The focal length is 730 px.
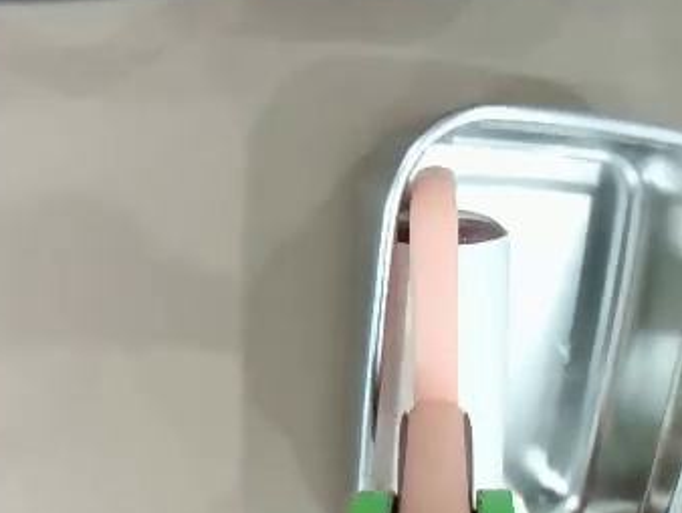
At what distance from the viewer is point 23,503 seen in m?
0.24

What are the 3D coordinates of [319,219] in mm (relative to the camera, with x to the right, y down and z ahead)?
(-7, -12, 242)

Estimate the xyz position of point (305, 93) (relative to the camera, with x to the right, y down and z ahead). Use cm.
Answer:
(-1.2, -5.2, 23.1)

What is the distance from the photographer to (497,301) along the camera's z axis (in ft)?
0.66

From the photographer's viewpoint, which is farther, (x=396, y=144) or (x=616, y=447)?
(x=616, y=447)

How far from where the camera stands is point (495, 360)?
0.20 metres

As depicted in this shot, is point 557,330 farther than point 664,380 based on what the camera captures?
Yes

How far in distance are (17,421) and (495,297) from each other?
0.16 meters

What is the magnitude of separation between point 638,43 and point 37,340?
0.24 meters

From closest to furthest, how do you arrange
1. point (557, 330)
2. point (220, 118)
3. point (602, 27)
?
point (220, 118) < point (602, 27) < point (557, 330)

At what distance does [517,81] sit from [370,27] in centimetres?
5.6

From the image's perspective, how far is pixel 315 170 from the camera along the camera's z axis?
0.780 feet

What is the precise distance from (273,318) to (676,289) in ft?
0.47

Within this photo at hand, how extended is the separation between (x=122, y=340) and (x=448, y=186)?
0.12m

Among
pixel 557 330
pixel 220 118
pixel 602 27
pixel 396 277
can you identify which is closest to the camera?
pixel 396 277

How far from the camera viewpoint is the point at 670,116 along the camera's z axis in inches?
10.38

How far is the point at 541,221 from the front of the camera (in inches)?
10.25

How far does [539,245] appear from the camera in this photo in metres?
0.26

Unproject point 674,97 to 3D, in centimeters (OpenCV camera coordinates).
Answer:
(12.8, -6.5, 26.2)

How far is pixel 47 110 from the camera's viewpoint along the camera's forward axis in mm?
212

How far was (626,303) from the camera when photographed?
0.27 meters

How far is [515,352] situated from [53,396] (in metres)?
0.17
